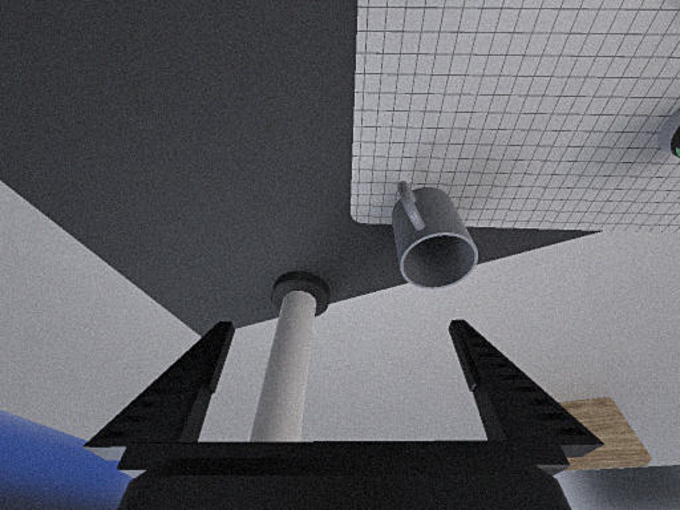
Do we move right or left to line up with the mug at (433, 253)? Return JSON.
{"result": "right"}
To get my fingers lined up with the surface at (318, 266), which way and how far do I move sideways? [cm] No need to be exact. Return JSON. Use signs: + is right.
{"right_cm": -3}
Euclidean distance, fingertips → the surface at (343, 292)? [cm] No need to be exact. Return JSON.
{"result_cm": 33}
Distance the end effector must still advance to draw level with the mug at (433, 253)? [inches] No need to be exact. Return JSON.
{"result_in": 8}
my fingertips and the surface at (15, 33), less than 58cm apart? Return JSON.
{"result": true}
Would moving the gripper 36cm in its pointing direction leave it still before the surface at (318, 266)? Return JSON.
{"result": false}
